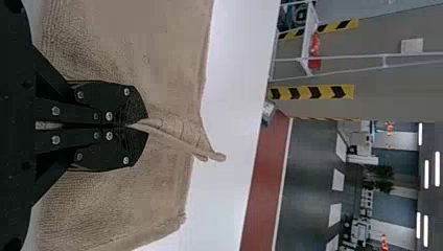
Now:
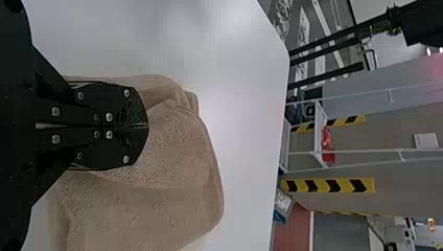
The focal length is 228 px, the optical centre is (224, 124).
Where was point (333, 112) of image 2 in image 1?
[326, 17]
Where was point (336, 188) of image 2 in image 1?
[317, 95]
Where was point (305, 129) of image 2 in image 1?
[293, 35]
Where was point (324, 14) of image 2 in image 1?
out of view
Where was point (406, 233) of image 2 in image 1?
[367, 138]
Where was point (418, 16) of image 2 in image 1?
out of view
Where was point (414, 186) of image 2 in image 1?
[388, 91]
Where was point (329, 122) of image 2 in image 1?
[320, 28]
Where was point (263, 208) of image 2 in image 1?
[256, 89]
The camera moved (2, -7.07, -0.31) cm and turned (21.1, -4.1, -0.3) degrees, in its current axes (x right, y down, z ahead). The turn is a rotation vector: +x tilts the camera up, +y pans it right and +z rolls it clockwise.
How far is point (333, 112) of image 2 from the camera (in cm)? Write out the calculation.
Match in image 1: (326, 17)
Lens distortion: small
With the camera's turn undone = (326, 17) rotated by (-21.1, 4.1, 0.3) degrees = (336, 107)
Disparity in y = 107 − 112 = -5 px, too small to triangulate
Depth by eye ≈ 228.4 cm
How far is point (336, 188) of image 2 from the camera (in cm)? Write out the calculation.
Match in image 1: (317, 95)
Lens distortion: small
With the camera's turn undone = (317, 95) rotated by (-21.1, 4.1, 0.3) degrees = (339, 181)
Disparity in y = 181 − 188 = -7 px, too small to triangulate
Depth by eye ≈ 193.0 cm
